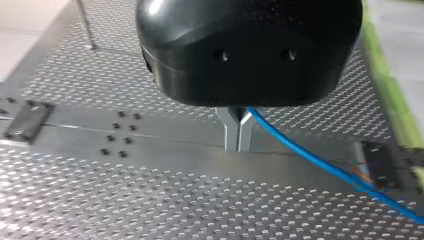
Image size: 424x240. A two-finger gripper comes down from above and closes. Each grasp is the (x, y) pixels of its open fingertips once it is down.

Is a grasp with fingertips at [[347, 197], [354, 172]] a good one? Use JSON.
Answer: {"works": true}

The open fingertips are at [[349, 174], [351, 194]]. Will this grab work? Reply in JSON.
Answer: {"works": true}

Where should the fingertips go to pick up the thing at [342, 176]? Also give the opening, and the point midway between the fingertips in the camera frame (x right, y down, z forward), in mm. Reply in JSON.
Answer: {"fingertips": [[344, 197], [349, 169]], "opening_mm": 58, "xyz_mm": [215, 88, 499]}

